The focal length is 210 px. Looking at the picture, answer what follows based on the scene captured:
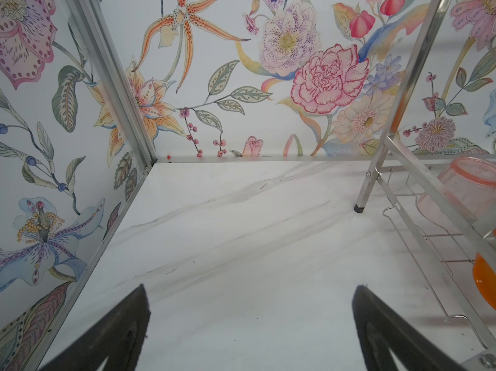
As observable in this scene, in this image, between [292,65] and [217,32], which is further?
[292,65]

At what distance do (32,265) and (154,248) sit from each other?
0.514 ft

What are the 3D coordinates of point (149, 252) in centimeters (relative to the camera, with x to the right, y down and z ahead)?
(-16.2, 10.3, 34.8)

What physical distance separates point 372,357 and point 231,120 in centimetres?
47.6

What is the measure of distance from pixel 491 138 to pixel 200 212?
73.4 cm

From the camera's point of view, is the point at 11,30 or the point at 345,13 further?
the point at 345,13

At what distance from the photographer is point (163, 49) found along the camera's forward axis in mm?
409

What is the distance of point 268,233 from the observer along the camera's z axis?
0.365 metres

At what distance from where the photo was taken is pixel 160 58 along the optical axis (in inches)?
16.49

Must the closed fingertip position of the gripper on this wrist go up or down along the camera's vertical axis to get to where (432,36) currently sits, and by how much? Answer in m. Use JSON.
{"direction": "up", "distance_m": 0.198}

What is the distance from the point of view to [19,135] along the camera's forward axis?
0.280m

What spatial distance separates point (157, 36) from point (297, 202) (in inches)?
15.85

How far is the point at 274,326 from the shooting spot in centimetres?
26.7

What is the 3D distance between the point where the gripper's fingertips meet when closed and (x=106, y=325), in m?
0.053

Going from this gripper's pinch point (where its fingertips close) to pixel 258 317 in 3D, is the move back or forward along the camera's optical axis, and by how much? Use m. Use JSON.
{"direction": "forward", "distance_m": 0.180}

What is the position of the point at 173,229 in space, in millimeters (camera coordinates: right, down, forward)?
(-134, 74, 378)

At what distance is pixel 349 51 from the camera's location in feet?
1.339

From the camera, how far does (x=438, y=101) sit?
466 millimetres

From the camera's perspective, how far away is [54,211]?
13.02 inches

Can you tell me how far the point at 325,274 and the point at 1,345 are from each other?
425 millimetres

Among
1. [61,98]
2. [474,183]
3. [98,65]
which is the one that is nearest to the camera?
[474,183]

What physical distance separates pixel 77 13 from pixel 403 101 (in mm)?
522

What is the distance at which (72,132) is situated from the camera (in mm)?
357

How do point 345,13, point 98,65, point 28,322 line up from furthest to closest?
point 98,65 > point 345,13 > point 28,322

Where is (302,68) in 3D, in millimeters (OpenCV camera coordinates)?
(114, -229, 428)

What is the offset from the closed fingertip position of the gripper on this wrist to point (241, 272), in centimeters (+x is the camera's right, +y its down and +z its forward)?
(-1.0, 7.4, 22.4)
